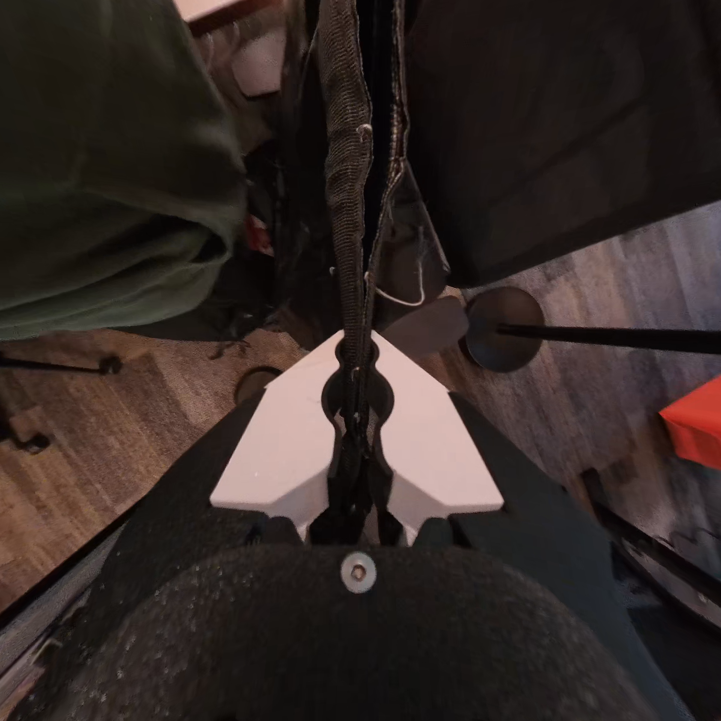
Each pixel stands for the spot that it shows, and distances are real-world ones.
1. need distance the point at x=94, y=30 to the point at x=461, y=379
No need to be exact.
~140 centimeters
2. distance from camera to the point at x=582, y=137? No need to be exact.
~40 centimeters
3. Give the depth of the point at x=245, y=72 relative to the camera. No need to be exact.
~52 centimeters
